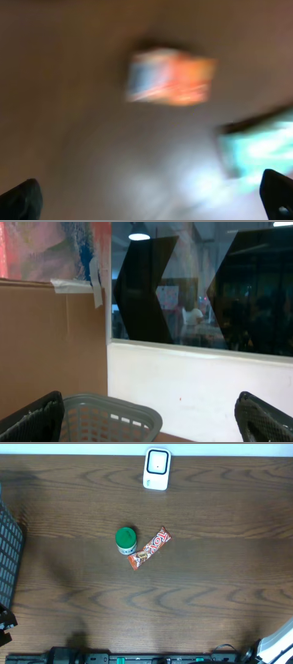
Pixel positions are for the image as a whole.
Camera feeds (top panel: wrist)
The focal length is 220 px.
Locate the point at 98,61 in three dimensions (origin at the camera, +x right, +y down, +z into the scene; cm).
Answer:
(-5.9, -6.0, 26.9)

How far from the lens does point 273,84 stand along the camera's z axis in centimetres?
28.4

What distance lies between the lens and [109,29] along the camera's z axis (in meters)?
0.262

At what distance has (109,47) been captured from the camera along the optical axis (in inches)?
10.49

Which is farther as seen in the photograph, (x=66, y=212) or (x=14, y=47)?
(x=66, y=212)

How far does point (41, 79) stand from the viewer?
10.61 inches

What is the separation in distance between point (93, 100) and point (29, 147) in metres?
0.107

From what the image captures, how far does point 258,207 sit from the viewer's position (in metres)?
0.318

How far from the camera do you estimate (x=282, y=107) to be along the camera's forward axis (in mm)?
291

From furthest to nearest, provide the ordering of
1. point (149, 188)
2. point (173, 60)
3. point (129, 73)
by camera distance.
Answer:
point (149, 188), point (129, 73), point (173, 60)

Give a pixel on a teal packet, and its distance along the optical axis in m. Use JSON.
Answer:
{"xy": [278, 141], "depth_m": 0.285}

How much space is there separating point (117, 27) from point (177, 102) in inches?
4.56

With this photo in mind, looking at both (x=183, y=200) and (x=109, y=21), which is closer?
(x=109, y=21)

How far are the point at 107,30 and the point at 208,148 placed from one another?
20.2 cm

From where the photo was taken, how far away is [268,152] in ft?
0.941

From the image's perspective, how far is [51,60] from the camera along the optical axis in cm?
26.6

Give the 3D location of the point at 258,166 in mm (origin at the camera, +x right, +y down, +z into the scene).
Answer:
(151, 77, 291)

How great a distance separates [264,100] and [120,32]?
8.14 inches
